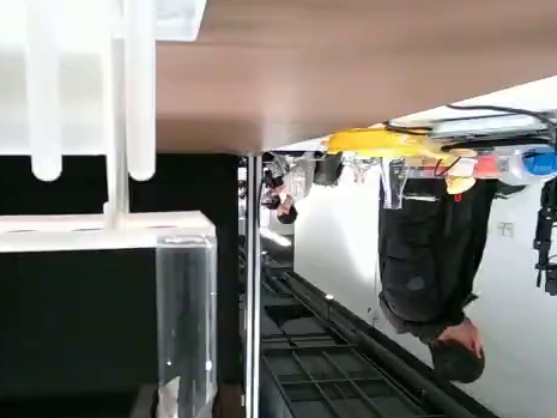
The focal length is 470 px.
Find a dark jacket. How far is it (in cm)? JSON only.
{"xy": [431, 241], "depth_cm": 135.9}
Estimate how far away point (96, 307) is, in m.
1.398
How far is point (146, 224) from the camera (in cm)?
15.5
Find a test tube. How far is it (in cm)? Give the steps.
Location: (186, 259)
Opposite edges: (159, 388), (215, 388)
Size in the image = 215 - 159 = 56 px
Real size ~ 1.7 cm
Depth = focal length * real size / size in the image = 470 * 1.7 / 56 = 14.3 cm
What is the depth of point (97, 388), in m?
1.447
